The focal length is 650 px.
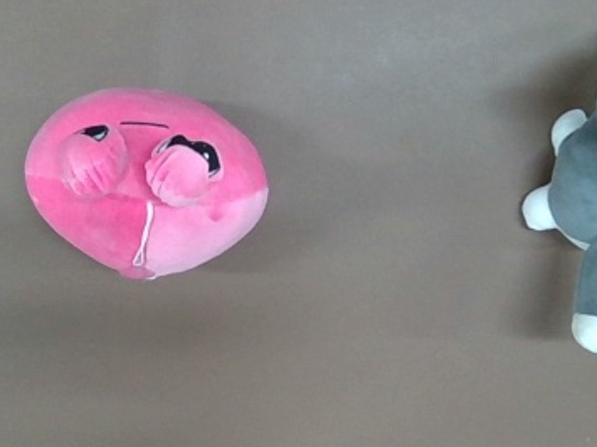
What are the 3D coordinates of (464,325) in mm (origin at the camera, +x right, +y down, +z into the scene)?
(159, 98, 625)

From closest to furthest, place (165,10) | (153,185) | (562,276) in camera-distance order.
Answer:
1. (153,185)
2. (165,10)
3. (562,276)

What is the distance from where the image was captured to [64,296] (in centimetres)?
61.5

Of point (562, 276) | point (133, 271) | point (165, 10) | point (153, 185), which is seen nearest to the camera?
point (153, 185)

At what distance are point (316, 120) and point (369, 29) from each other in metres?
0.091

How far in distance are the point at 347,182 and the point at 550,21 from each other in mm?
226

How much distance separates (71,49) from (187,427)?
1.231 feet

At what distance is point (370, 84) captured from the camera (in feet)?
1.926

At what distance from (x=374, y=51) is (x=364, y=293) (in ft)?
0.727

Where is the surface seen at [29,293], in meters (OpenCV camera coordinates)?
(-0.258, 0.067, 0.613)

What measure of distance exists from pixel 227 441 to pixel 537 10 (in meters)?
0.495

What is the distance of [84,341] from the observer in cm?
62.2

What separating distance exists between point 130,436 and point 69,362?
9.6cm

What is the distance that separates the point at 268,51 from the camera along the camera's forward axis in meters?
0.581

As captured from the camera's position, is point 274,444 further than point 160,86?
Yes

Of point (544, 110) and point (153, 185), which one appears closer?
point (153, 185)

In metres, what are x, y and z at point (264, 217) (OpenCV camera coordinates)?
(-0.032, -0.005, 0.606)

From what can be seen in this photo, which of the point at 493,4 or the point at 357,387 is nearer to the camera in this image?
the point at 493,4

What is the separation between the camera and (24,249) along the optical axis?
606 millimetres

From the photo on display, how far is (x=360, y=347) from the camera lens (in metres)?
0.627

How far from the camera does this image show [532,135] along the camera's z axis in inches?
23.46

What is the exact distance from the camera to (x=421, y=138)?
0.595m

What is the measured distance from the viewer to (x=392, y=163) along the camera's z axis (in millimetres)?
599
